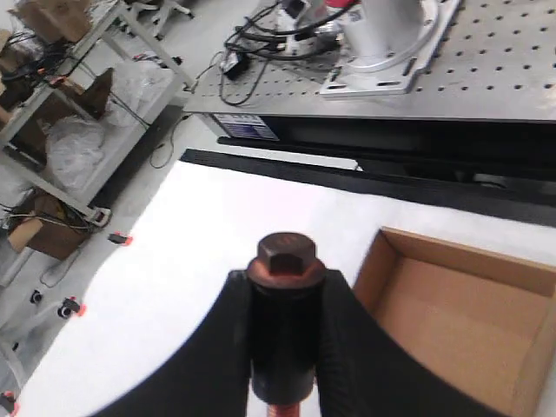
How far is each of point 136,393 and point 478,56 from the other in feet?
1.53

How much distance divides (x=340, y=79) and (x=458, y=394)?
49.9cm

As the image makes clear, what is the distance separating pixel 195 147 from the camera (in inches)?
86.55

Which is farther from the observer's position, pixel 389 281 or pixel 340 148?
pixel 340 148

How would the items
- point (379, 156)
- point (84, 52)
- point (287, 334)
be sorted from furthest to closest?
point (84, 52), point (379, 156), point (287, 334)

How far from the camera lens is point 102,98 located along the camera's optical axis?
2528 mm

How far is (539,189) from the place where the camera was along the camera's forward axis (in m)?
0.39

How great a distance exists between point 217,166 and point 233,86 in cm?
13.5

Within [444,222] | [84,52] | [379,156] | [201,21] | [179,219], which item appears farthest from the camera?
[201,21]

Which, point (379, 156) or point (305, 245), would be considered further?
point (379, 156)

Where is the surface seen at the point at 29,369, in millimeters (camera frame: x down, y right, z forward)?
(803, -1130, 1914)

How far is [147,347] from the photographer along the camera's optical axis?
552 millimetres

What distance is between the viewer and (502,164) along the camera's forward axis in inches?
16.74

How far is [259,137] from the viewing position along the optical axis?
0.71 m

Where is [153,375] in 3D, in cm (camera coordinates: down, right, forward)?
(3.4, -2.3, 7.8)

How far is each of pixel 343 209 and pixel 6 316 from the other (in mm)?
2496

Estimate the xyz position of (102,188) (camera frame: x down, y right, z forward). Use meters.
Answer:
(-0.007, -1.051, 2.500)

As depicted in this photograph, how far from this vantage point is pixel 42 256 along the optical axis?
247.5 cm

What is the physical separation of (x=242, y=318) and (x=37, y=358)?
2.25m

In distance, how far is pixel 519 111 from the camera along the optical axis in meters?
0.38

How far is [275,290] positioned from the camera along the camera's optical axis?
0.10 meters

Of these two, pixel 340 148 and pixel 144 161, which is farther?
pixel 144 161

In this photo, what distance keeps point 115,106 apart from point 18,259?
1080 mm
